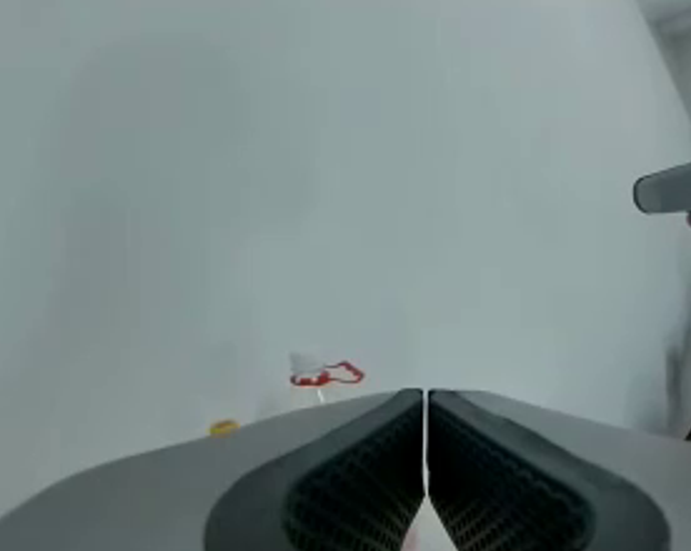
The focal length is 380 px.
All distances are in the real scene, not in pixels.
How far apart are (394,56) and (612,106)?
30.65 inches

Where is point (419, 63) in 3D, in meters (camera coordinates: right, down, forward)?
(0.106, -0.327, 0.518)

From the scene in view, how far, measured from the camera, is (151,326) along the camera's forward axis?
1.269ft

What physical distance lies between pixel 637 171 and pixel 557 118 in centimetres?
47.9

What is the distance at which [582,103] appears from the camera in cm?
74.9

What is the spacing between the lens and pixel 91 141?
0.337 m

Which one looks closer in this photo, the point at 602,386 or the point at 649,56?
the point at 602,386

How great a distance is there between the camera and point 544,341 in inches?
26.71

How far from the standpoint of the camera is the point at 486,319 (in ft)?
1.977

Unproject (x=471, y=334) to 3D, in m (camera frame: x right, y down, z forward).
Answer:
(0.198, 0.099, 0.587)

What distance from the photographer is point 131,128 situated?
1.171 ft

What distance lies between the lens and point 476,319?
0.591m

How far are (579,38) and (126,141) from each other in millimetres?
1059

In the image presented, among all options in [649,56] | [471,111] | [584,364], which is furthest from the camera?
[649,56]

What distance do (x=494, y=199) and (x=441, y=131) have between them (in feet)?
0.504

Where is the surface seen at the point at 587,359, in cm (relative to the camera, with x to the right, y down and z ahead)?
(54.3, 21.4, 76.6)

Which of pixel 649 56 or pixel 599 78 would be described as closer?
pixel 599 78

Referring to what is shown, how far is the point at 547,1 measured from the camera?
0.691m

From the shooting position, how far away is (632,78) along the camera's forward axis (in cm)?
92.2

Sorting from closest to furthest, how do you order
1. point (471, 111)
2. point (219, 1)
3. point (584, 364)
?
point (219, 1)
point (471, 111)
point (584, 364)

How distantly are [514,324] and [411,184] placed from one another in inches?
12.73

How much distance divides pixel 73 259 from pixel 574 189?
876 mm
